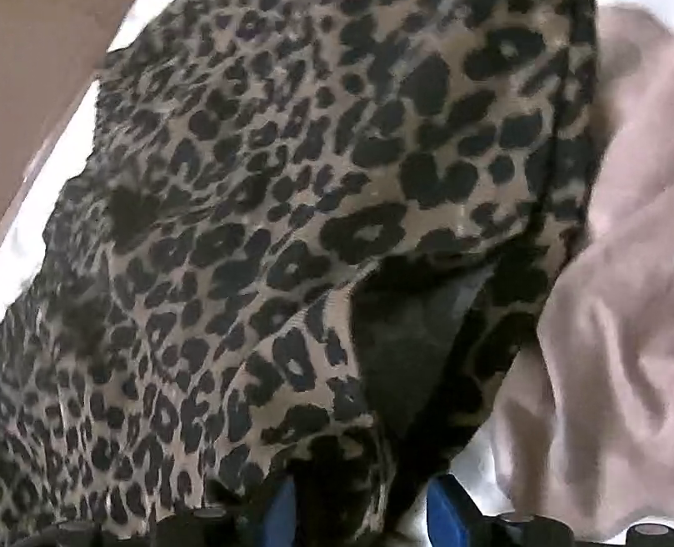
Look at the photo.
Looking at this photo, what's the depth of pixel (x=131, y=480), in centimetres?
32.5
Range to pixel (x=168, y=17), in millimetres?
424
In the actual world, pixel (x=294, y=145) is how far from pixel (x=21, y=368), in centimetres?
28.2
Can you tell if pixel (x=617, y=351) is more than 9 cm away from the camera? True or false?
True.
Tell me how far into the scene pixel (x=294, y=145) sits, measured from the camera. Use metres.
0.322
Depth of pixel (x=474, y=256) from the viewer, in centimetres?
22.3
